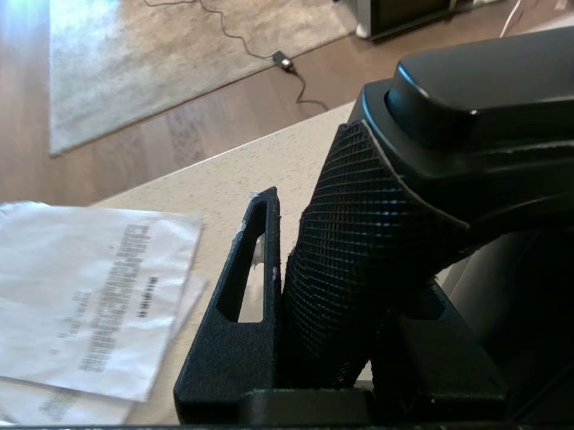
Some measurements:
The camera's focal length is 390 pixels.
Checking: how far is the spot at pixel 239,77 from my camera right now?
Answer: 1.8 meters
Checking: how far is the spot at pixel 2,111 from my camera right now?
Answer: 2.1 meters
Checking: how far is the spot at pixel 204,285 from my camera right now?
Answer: 0.4 meters
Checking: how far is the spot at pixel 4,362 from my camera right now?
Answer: 0.4 meters
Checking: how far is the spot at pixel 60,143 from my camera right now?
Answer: 1.9 meters
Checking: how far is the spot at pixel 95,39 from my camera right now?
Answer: 2.3 meters
